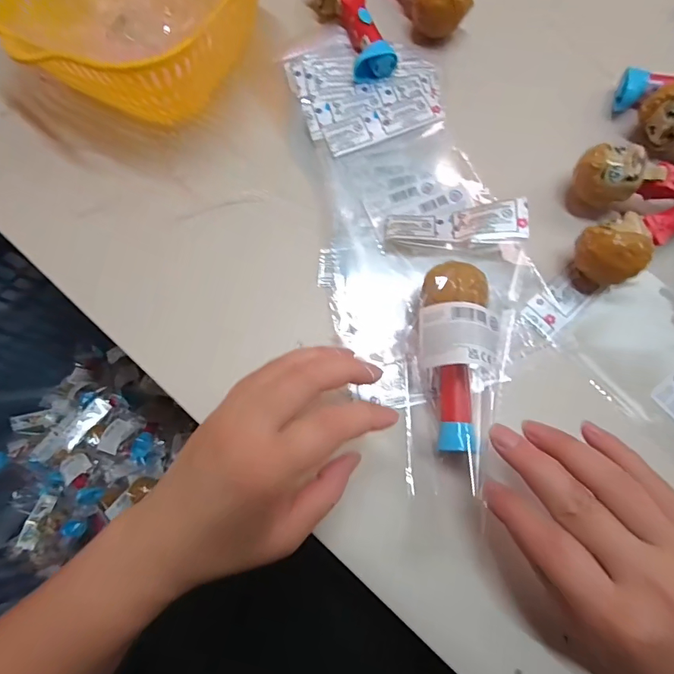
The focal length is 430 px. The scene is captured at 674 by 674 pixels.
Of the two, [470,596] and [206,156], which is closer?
[470,596]

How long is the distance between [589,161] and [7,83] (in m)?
0.468

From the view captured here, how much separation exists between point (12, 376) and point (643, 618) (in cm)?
121.3

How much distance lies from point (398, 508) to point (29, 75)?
0.465 m

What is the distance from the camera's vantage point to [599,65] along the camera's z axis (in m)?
0.384

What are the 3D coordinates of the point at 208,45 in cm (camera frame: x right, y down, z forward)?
(-9.2, -20.9, 31.2)

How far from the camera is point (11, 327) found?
2.829ft

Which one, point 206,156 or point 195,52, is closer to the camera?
point 195,52

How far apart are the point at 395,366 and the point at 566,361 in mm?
120

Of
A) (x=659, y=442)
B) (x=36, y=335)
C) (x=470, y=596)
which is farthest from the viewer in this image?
(x=36, y=335)

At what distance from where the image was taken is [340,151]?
0.343 m

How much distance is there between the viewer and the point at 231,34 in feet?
1.110

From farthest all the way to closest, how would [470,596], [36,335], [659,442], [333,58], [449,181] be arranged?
1. [36,335]
2. [333,58]
3. [449,181]
4. [659,442]
5. [470,596]

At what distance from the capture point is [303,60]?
1.209 ft

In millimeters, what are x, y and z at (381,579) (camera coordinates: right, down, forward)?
(27, 148, 258)

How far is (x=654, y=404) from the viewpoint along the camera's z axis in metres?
0.284

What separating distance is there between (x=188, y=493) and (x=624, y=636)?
0.201 meters

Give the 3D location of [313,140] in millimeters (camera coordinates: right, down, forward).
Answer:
(-18, -157, 344)

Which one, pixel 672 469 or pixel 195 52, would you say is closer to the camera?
pixel 672 469

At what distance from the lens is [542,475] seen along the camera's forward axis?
0.206 m

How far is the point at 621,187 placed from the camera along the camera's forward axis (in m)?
0.294

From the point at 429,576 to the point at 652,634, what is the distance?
11.6 cm

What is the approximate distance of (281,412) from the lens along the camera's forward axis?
20.5 cm
